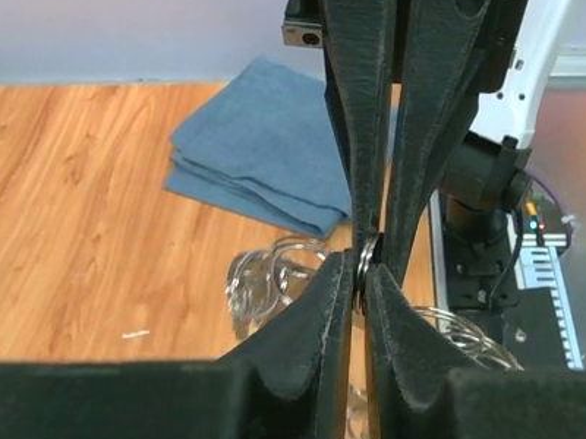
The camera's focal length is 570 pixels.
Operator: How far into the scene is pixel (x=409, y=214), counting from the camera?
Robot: 5.8in
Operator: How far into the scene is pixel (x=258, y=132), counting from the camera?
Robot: 27.9in
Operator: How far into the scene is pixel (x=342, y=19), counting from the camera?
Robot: 5.4in
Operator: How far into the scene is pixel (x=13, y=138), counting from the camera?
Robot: 30.7in
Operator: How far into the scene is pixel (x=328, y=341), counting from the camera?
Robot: 3.8in
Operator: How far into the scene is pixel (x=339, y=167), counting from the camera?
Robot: 25.9in
